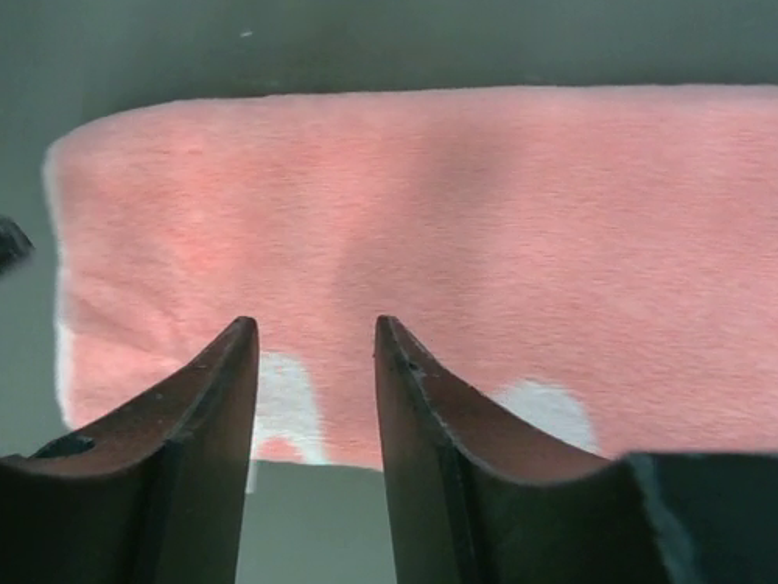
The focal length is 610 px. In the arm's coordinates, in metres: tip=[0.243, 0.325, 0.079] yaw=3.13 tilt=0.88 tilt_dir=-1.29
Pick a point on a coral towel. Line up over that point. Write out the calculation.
Coral towel: pixel (606, 256)
Going straight down, the gripper lands at: (365, 305)
Gap right in the image ≈ 0.070 m
Gap up in the image ≈ 0.018 m
Image right, in the arm's axes = (cos(yaw), sin(yaw)) = (cos(3.13), sin(3.13)) = (-1.000, 0.012)
Image up, in the arm's axes = (-sin(yaw), cos(yaw)) = (-0.012, -1.000)
Move = gap right × image right + gap up × image up = 0.070 × (-1.000, 0.012) + 0.018 × (-0.012, -1.000) = (-0.070, -0.017) m
New position = tip + move = (0.243, 0.325) + (-0.070, -0.017) = (0.173, 0.308) m
Distance to move = √((-0.070)² + (-0.017)²) = 0.072 m
Lined up already (within 0.02 m)? 0.072 ≥ 0.02, so no
